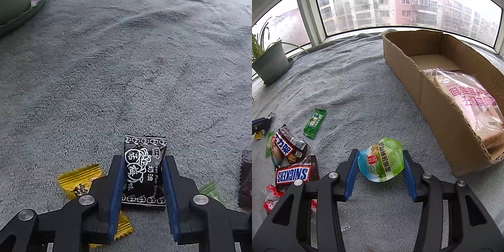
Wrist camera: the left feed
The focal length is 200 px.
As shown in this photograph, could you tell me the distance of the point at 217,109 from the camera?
157 mm

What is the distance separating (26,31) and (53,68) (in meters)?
0.08

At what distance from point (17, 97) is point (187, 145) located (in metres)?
0.14

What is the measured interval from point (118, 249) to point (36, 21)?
24.2 cm

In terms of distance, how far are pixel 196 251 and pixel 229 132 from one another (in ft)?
0.31

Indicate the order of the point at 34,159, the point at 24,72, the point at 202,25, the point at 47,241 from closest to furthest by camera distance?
the point at 47,241, the point at 34,159, the point at 24,72, the point at 202,25

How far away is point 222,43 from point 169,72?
0.302 ft

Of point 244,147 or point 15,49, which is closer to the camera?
point 244,147

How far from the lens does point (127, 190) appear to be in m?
0.12

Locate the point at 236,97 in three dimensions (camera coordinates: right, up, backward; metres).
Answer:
(0.101, 0.025, -0.165)

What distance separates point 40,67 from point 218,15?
0.815ft

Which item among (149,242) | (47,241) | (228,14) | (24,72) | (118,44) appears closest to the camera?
(47,241)

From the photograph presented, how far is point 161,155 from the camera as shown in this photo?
0.13 m

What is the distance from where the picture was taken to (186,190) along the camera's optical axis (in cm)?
8.7

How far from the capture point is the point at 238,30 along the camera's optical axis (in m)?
0.23

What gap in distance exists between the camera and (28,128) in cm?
13.8

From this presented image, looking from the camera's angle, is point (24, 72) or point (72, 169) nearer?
point (72, 169)

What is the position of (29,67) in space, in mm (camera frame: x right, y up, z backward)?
(-90, 52, -166)

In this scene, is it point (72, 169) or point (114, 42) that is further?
point (114, 42)

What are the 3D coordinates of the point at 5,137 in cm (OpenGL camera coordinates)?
(-9.0, -1.0, -13.3)

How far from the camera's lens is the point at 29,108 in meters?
0.15

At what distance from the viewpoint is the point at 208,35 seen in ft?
0.68

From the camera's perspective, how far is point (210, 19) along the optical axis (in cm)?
22.9
